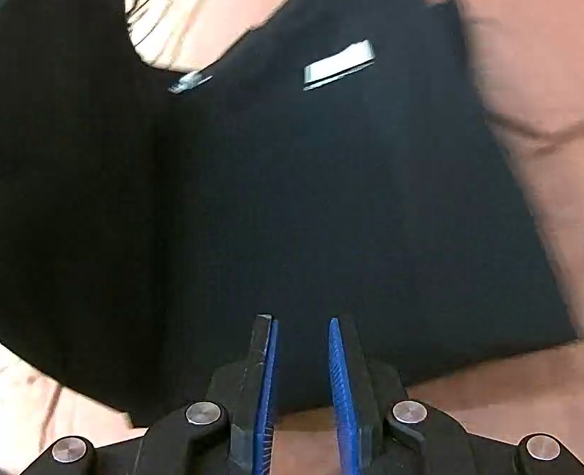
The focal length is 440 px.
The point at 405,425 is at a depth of 7.1 cm.
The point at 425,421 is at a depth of 7.2 cm.
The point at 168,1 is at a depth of 71.5 cm.
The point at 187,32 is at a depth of 59.1 cm.
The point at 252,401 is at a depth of 8.1 cm.
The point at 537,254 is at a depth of 15.8 cm.
